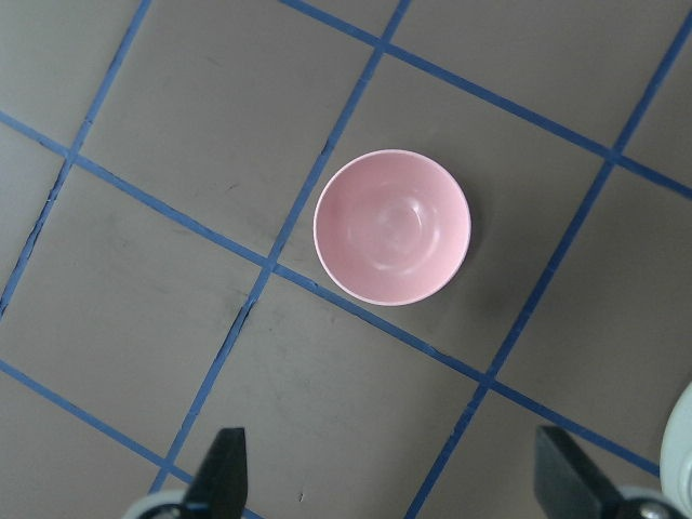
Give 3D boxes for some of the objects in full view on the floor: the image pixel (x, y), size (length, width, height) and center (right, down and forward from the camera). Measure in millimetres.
1. pink bowl: [391, 227]; [132, 131, 50]; [42, -28, 459] mm

